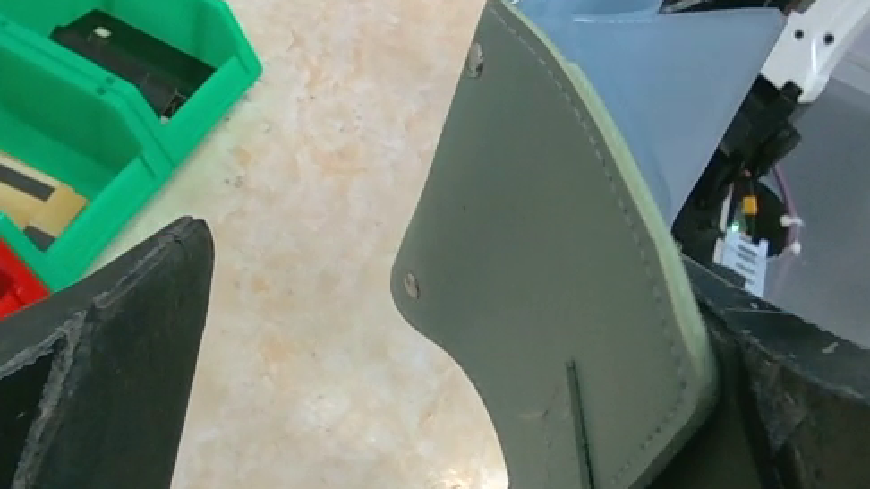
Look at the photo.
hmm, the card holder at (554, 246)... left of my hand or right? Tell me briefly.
Aligning the TCP with the card holder at (554, 246) requires a shift to the right.
